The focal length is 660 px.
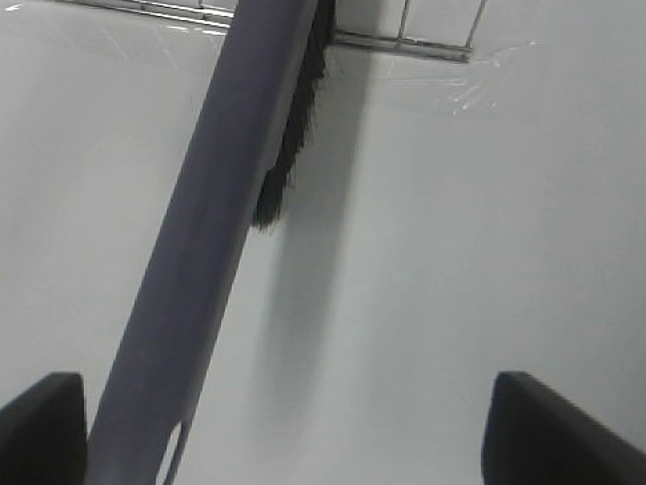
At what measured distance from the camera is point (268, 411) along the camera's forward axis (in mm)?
327

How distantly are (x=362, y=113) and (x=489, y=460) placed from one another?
264 millimetres

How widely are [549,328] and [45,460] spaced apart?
0.29 metres

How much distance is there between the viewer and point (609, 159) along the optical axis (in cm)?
36.0

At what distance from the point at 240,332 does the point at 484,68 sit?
193 millimetres

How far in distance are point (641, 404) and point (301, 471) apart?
167mm

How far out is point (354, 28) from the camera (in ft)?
1.22

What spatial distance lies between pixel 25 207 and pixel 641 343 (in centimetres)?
32.0

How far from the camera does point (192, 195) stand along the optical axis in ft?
0.73

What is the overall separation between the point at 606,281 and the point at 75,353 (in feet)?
0.89

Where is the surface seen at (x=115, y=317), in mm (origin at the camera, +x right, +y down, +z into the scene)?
(-106, 38, 334)

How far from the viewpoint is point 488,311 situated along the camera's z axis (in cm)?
34.1

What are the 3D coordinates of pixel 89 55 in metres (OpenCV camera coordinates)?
(-0.129, -0.103, 0.364)

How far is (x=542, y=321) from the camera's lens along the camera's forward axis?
34.1cm

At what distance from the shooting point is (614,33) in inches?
14.76

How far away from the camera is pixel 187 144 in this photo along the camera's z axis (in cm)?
35.6

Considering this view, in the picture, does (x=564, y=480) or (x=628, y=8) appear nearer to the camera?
(x=564, y=480)

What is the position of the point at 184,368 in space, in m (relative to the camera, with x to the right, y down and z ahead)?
(-0.043, 0.039, 0.205)

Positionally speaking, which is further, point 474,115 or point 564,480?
point 474,115

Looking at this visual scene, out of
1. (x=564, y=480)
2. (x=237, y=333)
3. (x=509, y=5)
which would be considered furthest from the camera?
(x=509, y=5)

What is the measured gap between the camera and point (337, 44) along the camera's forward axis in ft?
1.21

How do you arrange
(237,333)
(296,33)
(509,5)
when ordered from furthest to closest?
(509,5), (237,333), (296,33)
